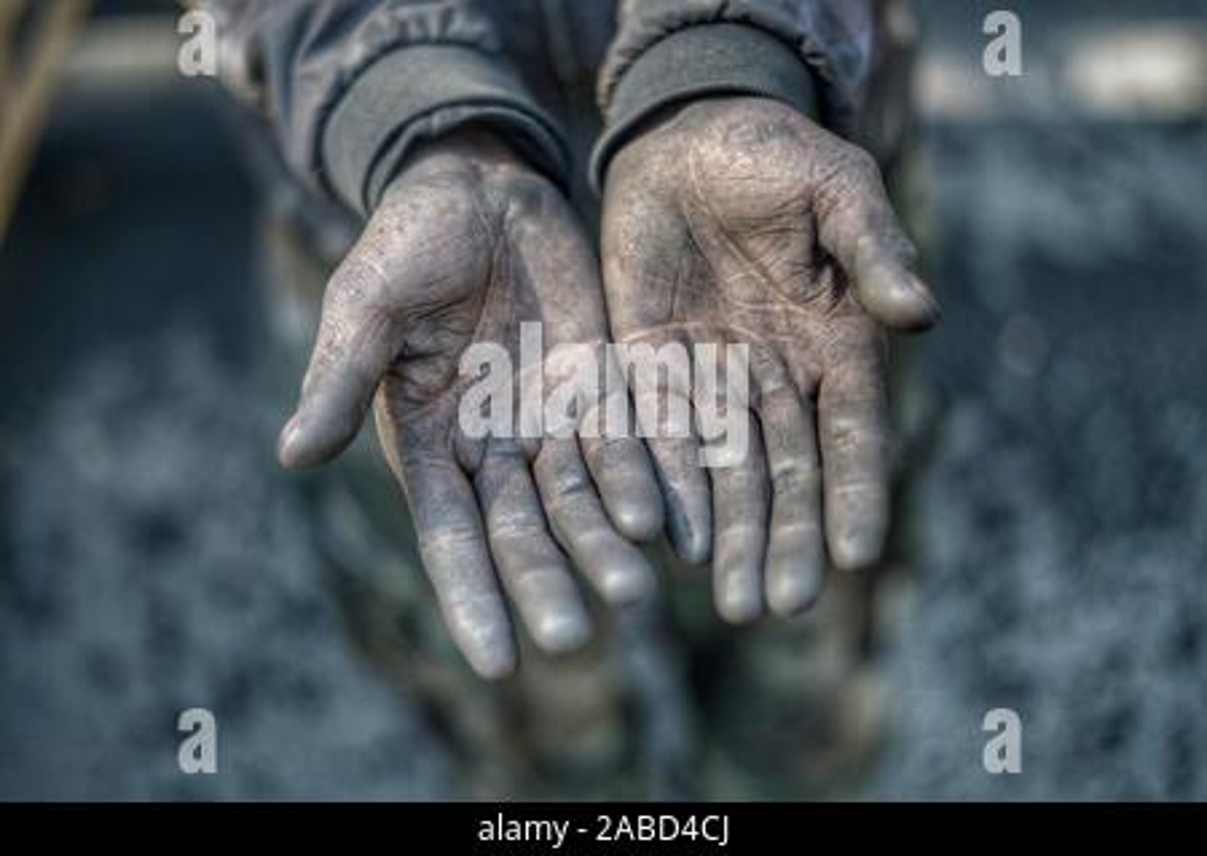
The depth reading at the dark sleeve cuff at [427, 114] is 0.951 m.
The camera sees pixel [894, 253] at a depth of 0.873 m.
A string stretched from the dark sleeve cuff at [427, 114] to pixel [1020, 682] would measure 0.481 m.
